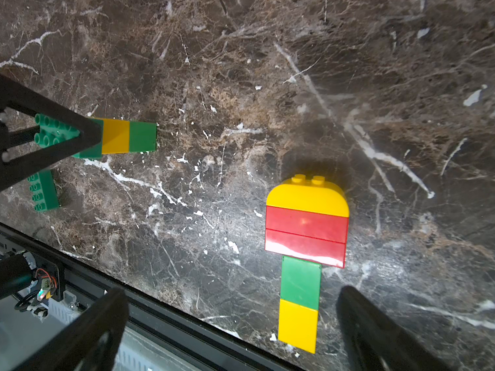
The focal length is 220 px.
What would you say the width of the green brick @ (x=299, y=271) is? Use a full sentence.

To grasp the green brick @ (x=299, y=271), the gripper must open about 3.1 centimetres.

